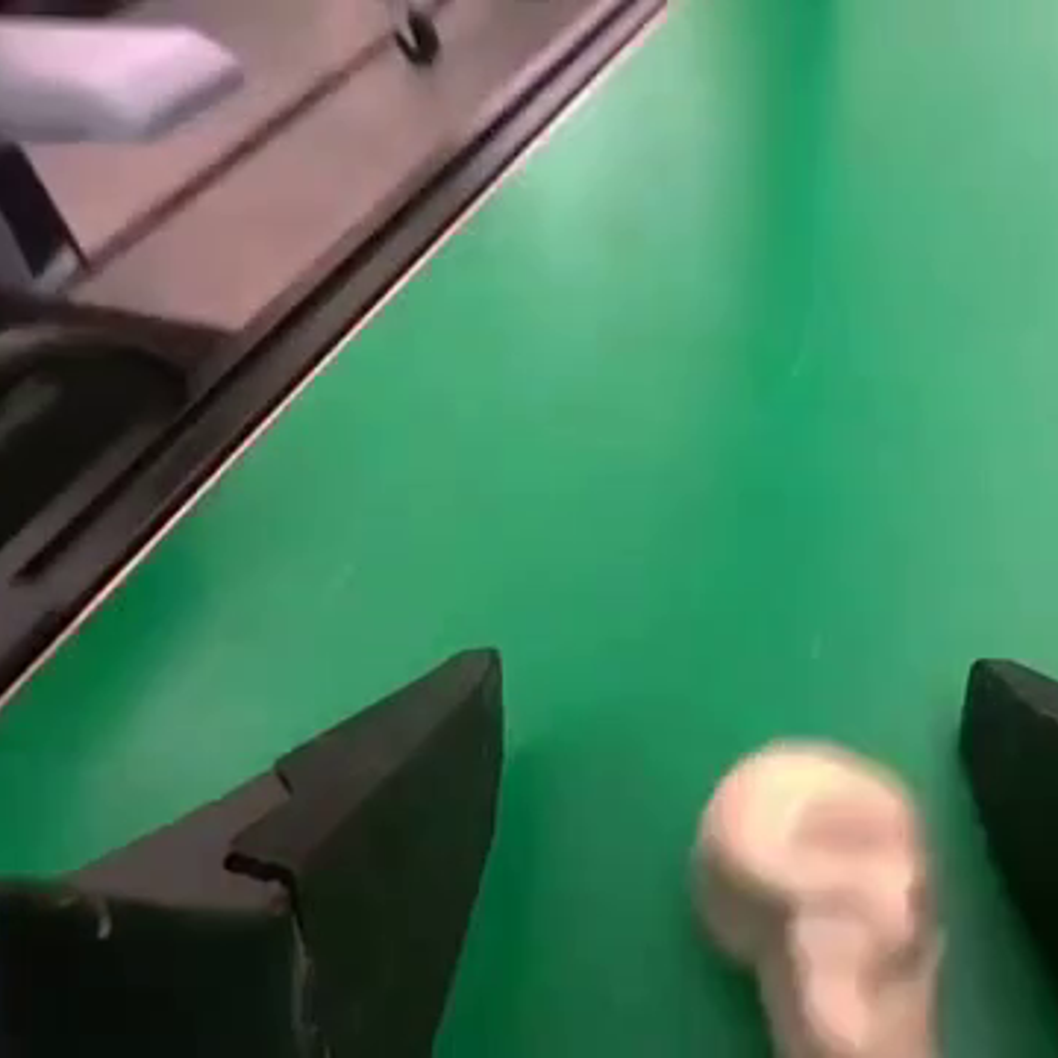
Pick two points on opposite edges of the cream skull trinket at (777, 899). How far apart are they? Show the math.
Real size ~ 2.1 cm
Edges: (695, 899), (927, 899)
Size in pixels = 927 - 695 = 232 px
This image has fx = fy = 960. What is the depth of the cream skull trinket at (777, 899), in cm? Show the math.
Depth = focal length * real size / size in pixels = 960 * 2.1 / 232 = 8.7 cm
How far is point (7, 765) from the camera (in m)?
0.12
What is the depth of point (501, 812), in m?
0.11
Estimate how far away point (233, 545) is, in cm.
14.3
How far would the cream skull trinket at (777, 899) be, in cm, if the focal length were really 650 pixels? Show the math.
Depth = focal length * real size / size in pixels = 650 * 2.1 / 232 = 5.9 cm
